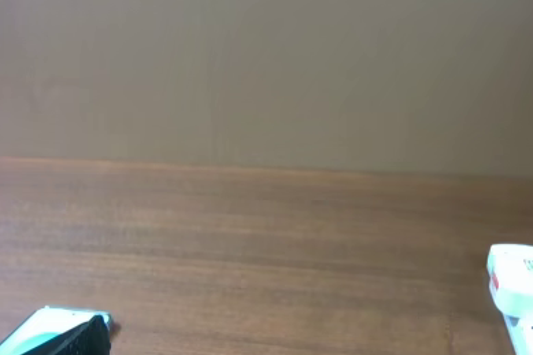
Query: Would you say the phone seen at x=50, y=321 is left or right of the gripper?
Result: It's left for the phone seen at x=50, y=321.
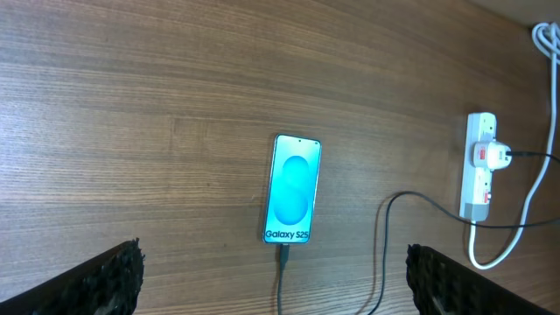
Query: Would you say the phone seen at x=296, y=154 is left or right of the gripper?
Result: It's right for the phone seen at x=296, y=154.
